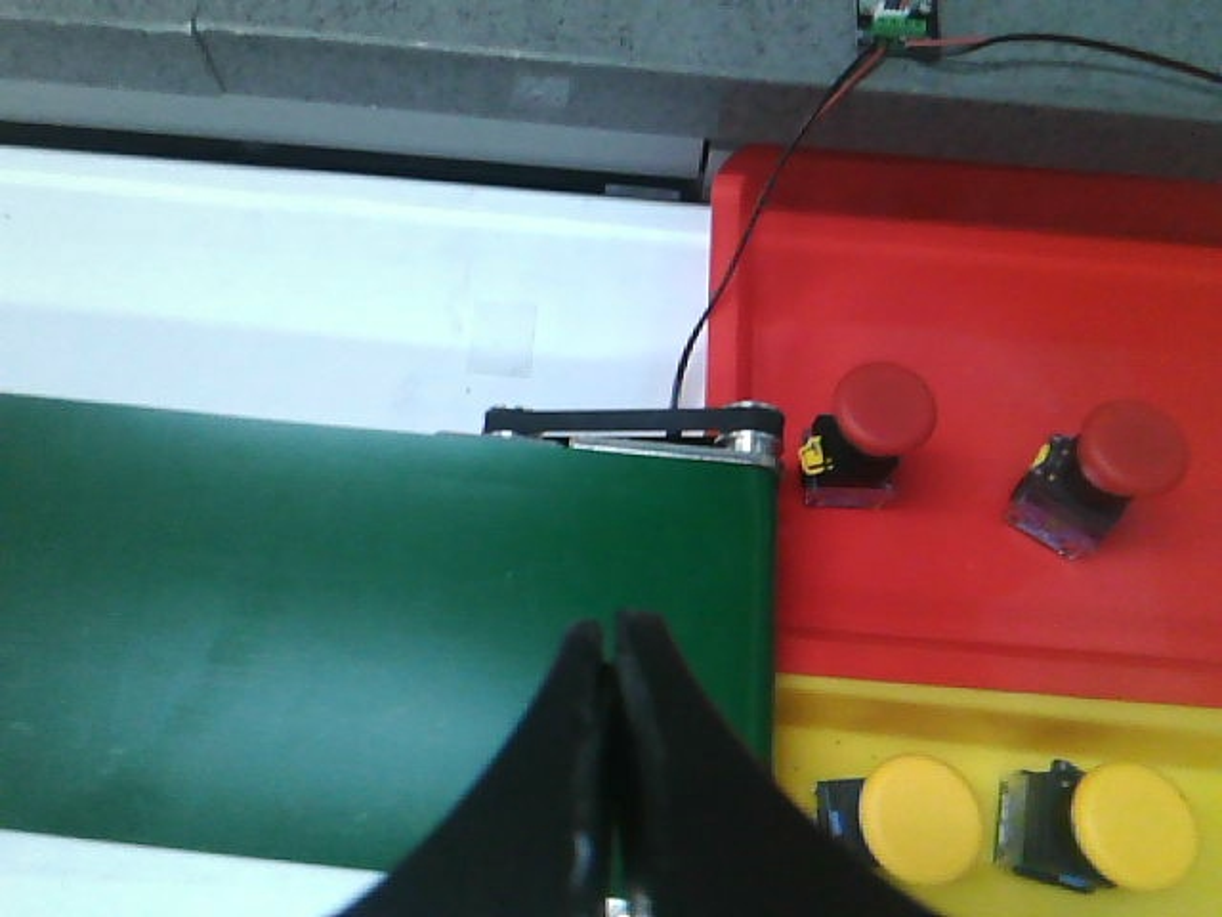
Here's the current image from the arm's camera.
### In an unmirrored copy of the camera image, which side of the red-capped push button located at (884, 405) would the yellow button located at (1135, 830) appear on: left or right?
right

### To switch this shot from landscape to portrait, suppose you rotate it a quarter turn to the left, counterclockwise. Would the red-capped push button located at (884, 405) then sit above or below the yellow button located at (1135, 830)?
below

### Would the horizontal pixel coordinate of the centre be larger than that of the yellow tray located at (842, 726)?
no

